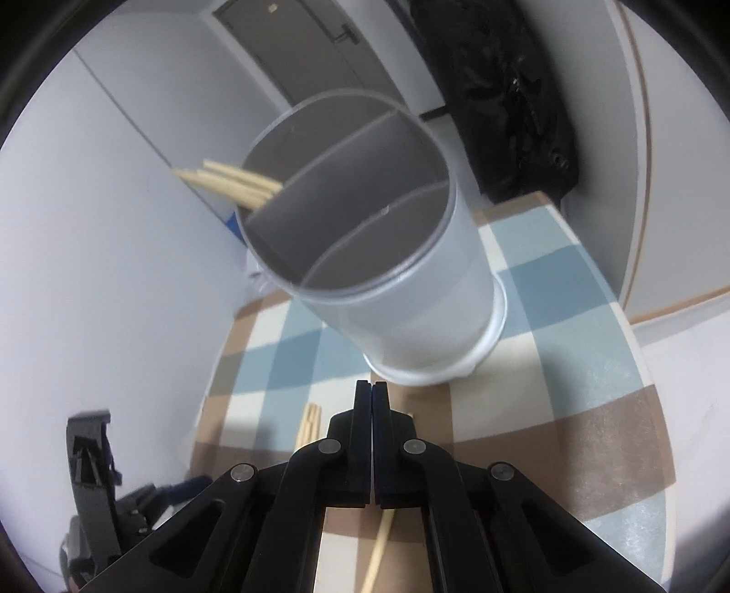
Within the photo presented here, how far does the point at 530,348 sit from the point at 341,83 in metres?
2.50

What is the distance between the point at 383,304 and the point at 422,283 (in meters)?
0.02

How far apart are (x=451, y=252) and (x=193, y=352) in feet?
3.77

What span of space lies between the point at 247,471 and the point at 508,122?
1.394ft

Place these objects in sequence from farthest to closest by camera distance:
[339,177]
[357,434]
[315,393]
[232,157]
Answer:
[232,157], [315,393], [339,177], [357,434]

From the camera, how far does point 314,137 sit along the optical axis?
0.498 ft

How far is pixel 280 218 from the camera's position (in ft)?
0.48

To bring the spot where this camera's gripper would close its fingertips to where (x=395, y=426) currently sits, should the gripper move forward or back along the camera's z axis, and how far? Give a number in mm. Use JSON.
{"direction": "back", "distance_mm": 34}

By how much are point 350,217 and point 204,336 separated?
1121 millimetres

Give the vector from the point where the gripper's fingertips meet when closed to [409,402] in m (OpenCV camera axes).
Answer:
(0.025, 0.024, 0.061)

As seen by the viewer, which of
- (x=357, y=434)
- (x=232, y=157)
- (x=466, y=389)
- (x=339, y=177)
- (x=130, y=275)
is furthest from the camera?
(x=232, y=157)

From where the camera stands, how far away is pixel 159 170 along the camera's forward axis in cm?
88.5

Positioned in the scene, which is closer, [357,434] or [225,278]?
[357,434]

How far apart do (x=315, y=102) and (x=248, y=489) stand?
7.95 inches

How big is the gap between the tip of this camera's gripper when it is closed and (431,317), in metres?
0.05

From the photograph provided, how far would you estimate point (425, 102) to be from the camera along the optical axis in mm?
1789

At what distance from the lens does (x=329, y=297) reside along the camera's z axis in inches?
4.78

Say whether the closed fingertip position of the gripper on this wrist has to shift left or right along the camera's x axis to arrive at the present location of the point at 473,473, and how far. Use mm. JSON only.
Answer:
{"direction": "right", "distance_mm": 29}

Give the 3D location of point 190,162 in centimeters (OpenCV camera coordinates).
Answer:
(-91.9, -78.5, 105.3)

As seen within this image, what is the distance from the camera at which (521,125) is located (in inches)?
10.57

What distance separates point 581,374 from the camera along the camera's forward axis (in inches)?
5.26

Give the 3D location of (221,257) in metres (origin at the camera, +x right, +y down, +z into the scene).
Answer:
(-0.712, -0.283, 1.180)

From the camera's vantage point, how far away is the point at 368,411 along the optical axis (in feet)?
0.34

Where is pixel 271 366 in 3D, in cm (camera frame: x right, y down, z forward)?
(-11.1, 5.6, 29.4)

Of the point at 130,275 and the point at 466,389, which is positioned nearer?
the point at 466,389

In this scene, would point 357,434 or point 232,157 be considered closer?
point 357,434

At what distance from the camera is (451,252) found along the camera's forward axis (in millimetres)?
118
